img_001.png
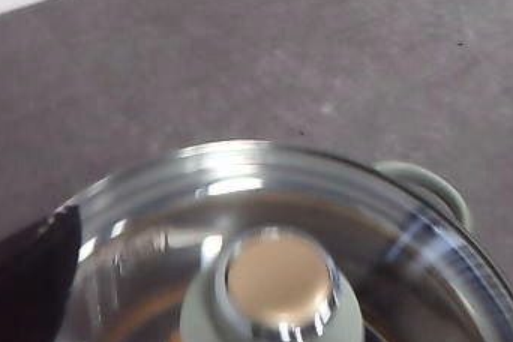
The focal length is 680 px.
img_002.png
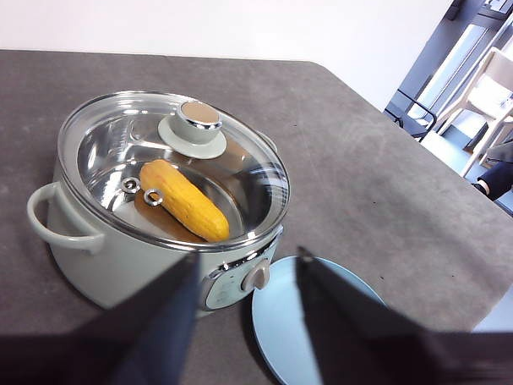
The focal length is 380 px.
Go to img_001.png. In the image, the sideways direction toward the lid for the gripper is right.
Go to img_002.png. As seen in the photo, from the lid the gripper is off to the right.
